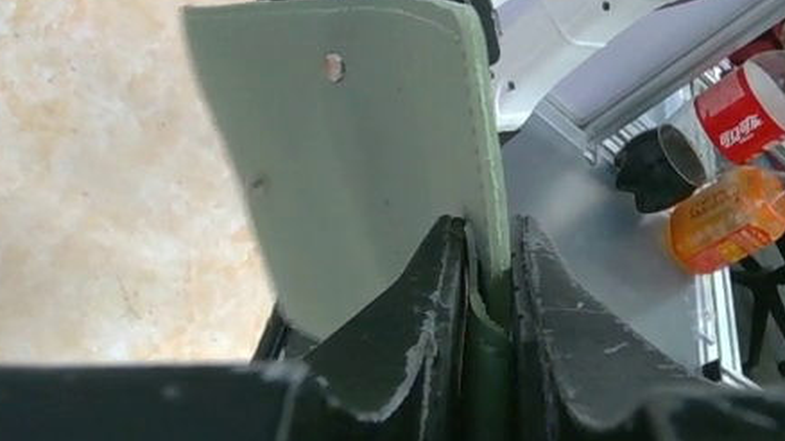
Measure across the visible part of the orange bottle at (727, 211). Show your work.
Physical span ≈ 10.1 cm
Opposite edges: (709, 185), (756, 251)
Span in the image = √((756 - 709)² + (251 - 185)²) = 81 px
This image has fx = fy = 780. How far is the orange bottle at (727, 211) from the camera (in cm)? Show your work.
Distance = focal length × physical span / span in the image = 780 × 10.1 / 81 = 97.3 cm
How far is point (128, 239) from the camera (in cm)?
53.4
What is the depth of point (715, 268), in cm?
103.0
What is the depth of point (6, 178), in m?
0.50
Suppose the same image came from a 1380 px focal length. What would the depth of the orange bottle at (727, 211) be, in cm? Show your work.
Distance = focal length × physical span / span in the image = 1380 × 10.1 / 81 = 172.1 cm
